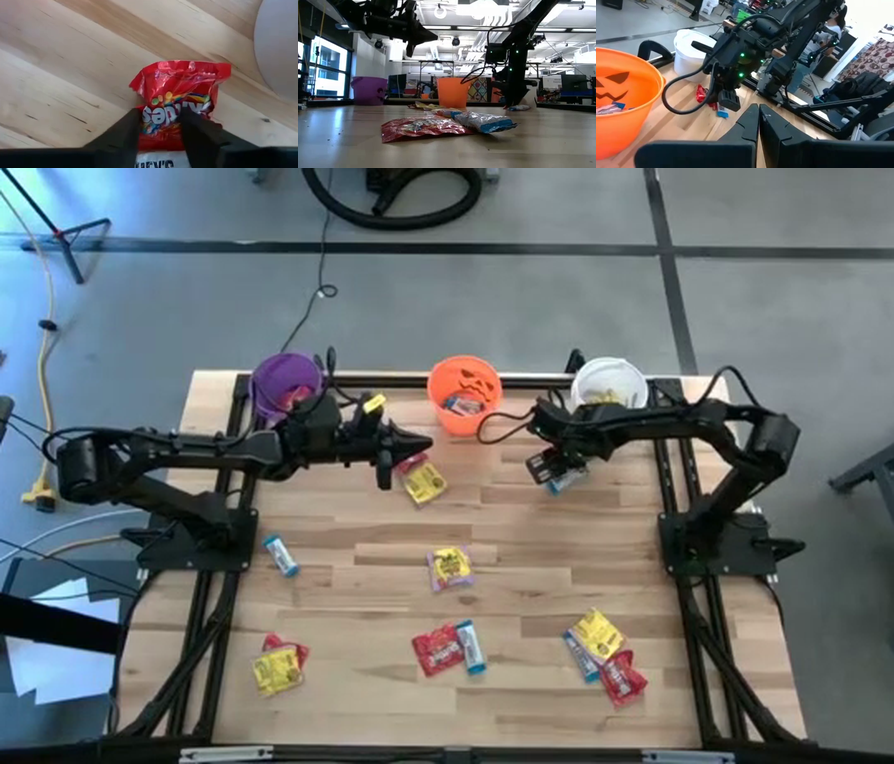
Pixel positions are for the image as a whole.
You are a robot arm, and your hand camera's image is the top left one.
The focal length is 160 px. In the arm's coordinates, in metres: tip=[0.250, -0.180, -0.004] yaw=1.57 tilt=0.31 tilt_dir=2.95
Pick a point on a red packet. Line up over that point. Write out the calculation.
Red packet: at (180, 89)
Going straight down, the gripper lands at: (161, 114)
Error right in the image ~ 0.009 m
Error up in the image ~ 0.018 m
Image right, in the arm's axes = (cos(yaw), sin(yaw)) = (cos(1.57), sin(1.57)) = (0.001, 1.000)
Image up, in the arm's axes = (-sin(yaw), cos(yaw)) = (-1.000, 0.001)
Move = error right * image right + error up * image up = 0.009 * (0.001, 1.000) + 0.018 * (-1.000, 0.001) = (-0.018, 0.009) m
Target = tip + move = (0.250, -0.180) + (-0.018, 0.009) = (0.232, -0.171) m
Length of the move = sqrt((-0.018)**2 + 0.009**2) = 0.02012 m
Lined up before the move (within 0.02 m)? 0.02012 >= 0.02, so no
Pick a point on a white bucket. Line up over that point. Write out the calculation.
White bucket: at (283, 47)
Going straight down, the gripper lands at: (161, 114)
Error right in the image ~ 0.068 m
Error up in the image ~ 0.043 m
Image right, in the arm's axes = (cos(yaw), sin(yaw)) = (cos(1.57), sin(1.57)) = (0.001, 1.000)
Image up, in the arm's axes = (-sin(yaw), cos(yaw)) = (-1.000, 0.001)
Move = error right * image right + error up * image up = 0.068 * (0.001, 1.000) + 0.043 * (-1.000, 0.001) = (-0.043, 0.068) m
Target = tip + move = (0.250, -0.180) + (-0.043, 0.068) = (0.207, -0.112) m
Length of the move = sqrt((-0.043)**2 + 0.068**2) = 0.080 m
Lined up before the move (within 0.02 m)? 0.080 >= 0.02, so no
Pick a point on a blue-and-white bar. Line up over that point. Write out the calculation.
Blue-and-white bar: at (157, 166)
Going straight down, the gripper lands at: (161, 114)
Error right in the image ~ -0.004 m
Error up in the image ~ -0.031 m
Image right, in the arm's axes = (cos(yaw), sin(yaw)) = (cos(1.57), sin(1.57)) = (0.001, 1.000)
Image up, in the arm's axes = (-sin(yaw), cos(yaw)) = (-1.000, 0.001)
Move = error right * image right + error up * image up = -0.004 * (0.001, 1.000) + (-0.031) * (-1.000, 0.001) = (0.031, -0.004) m
Target = tip + move = (0.250, -0.180) + (0.031, -0.004) = (0.281, -0.184) m
Length of the move = sqrt(0.031**2 + (-0.004)**2) = 0.031 m
Lined up before the move (within 0.02 m)? 0.031 >= 0.02, so no
